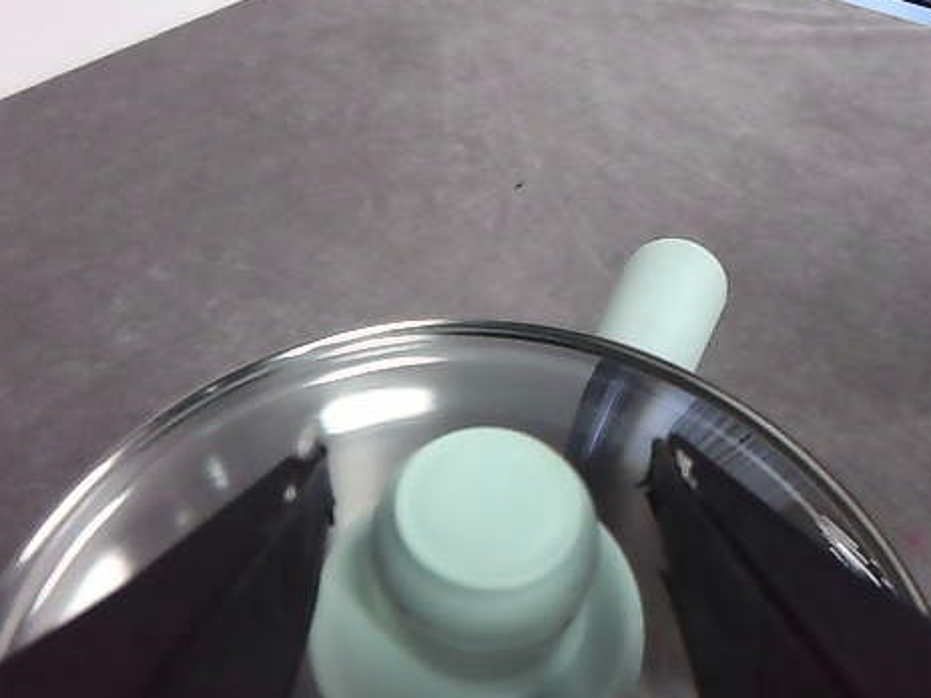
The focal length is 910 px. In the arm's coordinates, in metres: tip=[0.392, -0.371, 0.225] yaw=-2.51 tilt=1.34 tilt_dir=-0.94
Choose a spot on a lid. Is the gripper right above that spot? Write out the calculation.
Lid: pixel (380, 390)
Spot straight below the gripper: (501, 489)
Error right in the picture ≈ -0.026 m
Error up in the picture ≈ 0.060 m
Picture right, in the arm's axes = (cos(yaw), sin(yaw)) = (cos(-2.51), sin(-2.51)) = (-0.807, -0.590)
Picture up, in the arm's axes = (-sin(yaw), cos(yaw)) = (0.590, -0.807)
Move = error right * picture right + error up * picture up = -0.026 * (-0.807, -0.590) + 0.060 * (0.590, -0.807) = (0.056, -0.033) m
Goal = tip + move = (0.392, -0.371) + (0.056, -0.033) = (0.448, -0.404) m
Distance to move = sqrt(0.056^2 + (-0.033)^2) = 0.065 m
Lined up (within 0.02 m)? 0.065 >= 0.02, so no
